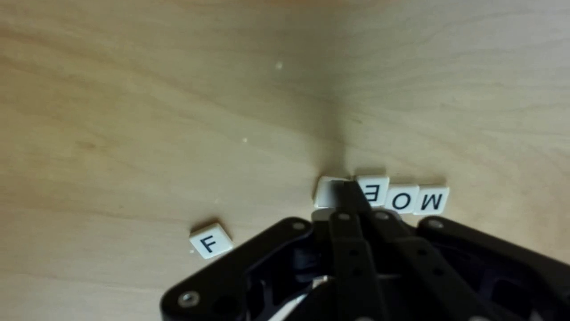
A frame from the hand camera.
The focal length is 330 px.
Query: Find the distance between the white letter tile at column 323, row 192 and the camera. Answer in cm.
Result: 18.2
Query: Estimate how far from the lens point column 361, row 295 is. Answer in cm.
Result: 7.8
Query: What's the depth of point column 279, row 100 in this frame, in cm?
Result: 15.4
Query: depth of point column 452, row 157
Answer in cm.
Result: 18.2
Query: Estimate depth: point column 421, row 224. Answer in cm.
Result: 12.2
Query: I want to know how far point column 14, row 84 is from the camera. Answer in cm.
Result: 13.7
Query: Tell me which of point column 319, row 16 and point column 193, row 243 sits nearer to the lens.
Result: point column 319, row 16
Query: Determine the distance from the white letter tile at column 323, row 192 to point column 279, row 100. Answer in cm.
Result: 5.9
